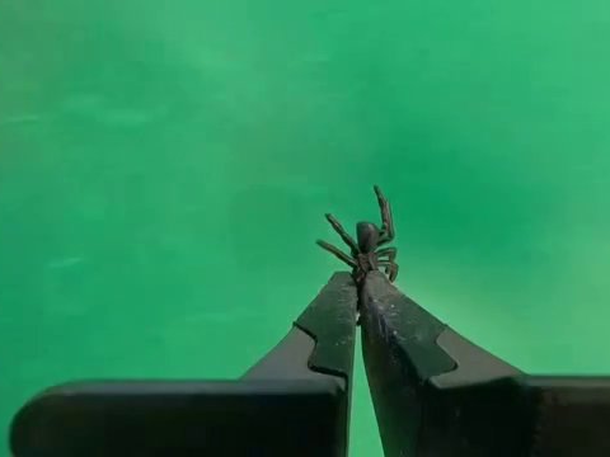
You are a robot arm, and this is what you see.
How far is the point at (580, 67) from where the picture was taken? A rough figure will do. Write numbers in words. Thirteen centimetres.
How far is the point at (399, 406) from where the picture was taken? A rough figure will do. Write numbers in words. Seven centimetres.
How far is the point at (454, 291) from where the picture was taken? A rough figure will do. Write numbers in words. Sixteen centimetres.
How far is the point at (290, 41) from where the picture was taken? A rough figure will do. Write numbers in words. Sixteen centimetres.
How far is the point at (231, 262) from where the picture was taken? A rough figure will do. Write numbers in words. Eighteen centimetres.
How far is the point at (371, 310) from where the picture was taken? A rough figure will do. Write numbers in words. Nine centimetres.
